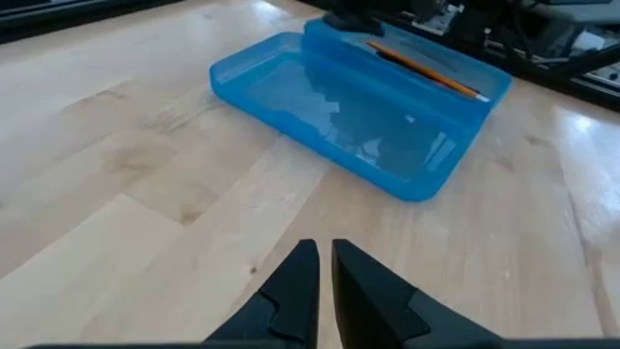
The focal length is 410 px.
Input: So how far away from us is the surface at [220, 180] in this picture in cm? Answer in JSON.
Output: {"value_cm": 26.6}
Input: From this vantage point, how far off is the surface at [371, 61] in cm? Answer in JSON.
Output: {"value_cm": 40.7}
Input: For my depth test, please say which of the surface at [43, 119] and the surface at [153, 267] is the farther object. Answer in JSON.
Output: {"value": "surface at [43, 119]"}
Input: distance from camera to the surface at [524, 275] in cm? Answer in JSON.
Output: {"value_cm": 26.6}
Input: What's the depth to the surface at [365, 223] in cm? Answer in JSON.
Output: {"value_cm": 26.9}
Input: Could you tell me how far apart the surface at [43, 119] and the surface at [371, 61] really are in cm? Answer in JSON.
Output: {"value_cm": 29.1}
